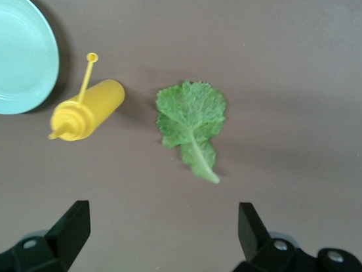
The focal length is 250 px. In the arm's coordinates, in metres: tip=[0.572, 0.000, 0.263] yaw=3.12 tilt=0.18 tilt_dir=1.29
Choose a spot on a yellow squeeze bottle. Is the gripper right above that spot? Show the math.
Yellow squeeze bottle: at (87, 111)
Where the gripper would land: (182, 108)
Gap right in the image ≈ -0.101 m
Gap up in the image ≈ 0.029 m
Image right, in the arm's axes = (cos(yaw), sin(yaw)) = (cos(3.12), sin(3.12)) = (-1.000, 0.022)
Image up, in the arm's axes = (-sin(yaw), cos(yaw)) = (-0.022, -1.000)
Move = gap right · image right + gap up · image up = -0.101 · (-1.000, 0.022) + 0.029 · (-0.022, -1.000) = (0.100, -0.031) m
Goal = tip + move = (0.572, 0.000) + (0.100, -0.031) = (0.672, -0.031) m
Distance to move = √(0.100² + (-0.031)²) = 0.105 m
Lined up (within 0.02 m)? 0.105 ≥ 0.02, so no
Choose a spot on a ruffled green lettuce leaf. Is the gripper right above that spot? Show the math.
Ruffled green lettuce leaf: at (190, 118)
Where the gripper would land: (182, 108)
Gap right in the image ≈ 0.014 m
Gap up in the image ≈ -0.016 m
Image right, in the arm's axes = (cos(yaw), sin(yaw)) = (cos(3.12), sin(3.12)) = (-1.000, 0.022)
Image up, in the arm's axes = (-sin(yaw), cos(yaw)) = (-0.022, -1.000)
Move = gap right · image right + gap up · image up = 0.014 · (-1.000, 0.022) + (-0.016) · (-0.022, -1.000) = (-0.014, 0.016) m
Goal = tip + move = (0.572, 0.000) + (-0.014, 0.016) = (0.558, 0.016) m
Distance to move = √((-0.014)² + 0.016²) = 0.021 m
Lined up (within 0.02 m)? 0.021 ≥ 0.02, so no
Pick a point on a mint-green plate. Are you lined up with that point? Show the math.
Mint-green plate: at (4, 49)
Where the gripper would land: (182, 108)
Gap right in the image ≈ -0.280 m
Gap up in the image ≈ 0.095 m
Image right, in the arm's axes = (cos(yaw), sin(yaw)) = (cos(3.12), sin(3.12)) = (-1.000, 0.022)
Image up, in the arm's axes = (-sin(yaw), cos(yaw)) = (-0.022, -1.000)
Move = gap right · image right + gap up · image up = -0.280 · (-1.000, 0.022) + 0.095 · (-0.022, -1.000) = (0.278, -0.101) m
Goal = tip + move = (0.572, 0.000) + (0.278, -0.101) = (0.850, -0.101) m
Distance to move = √(0.278² + (-0.101)²) = 0.296 m
Lined up (within 0.02 m)? 0.296 ≥ 0.02, so no
